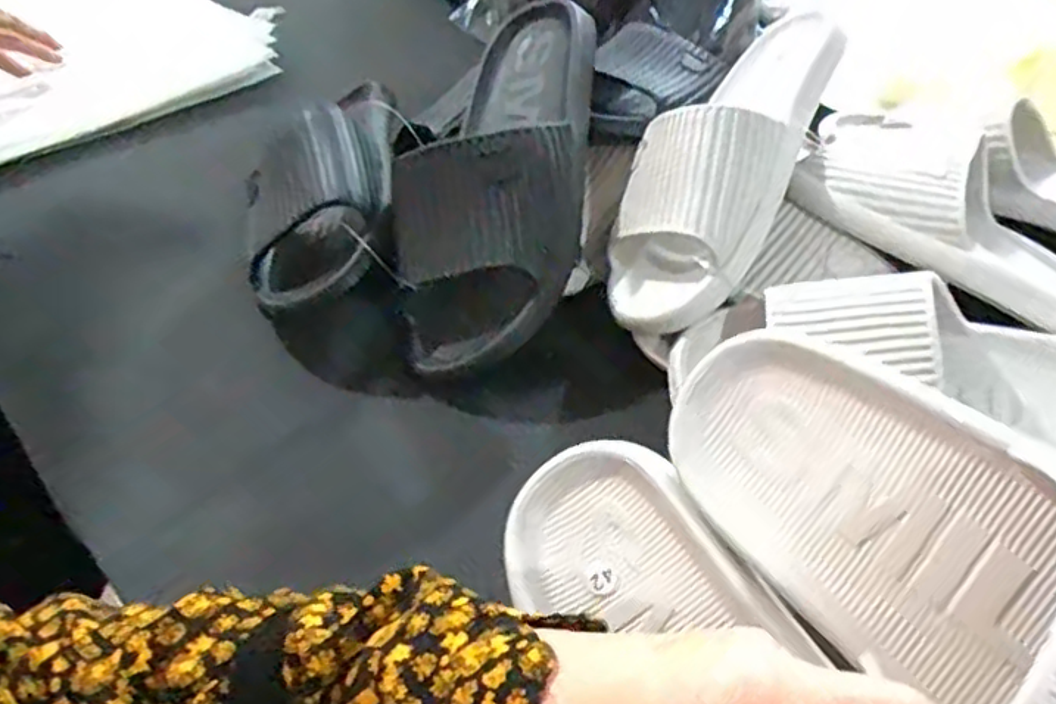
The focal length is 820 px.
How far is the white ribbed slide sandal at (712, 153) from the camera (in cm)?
50.6
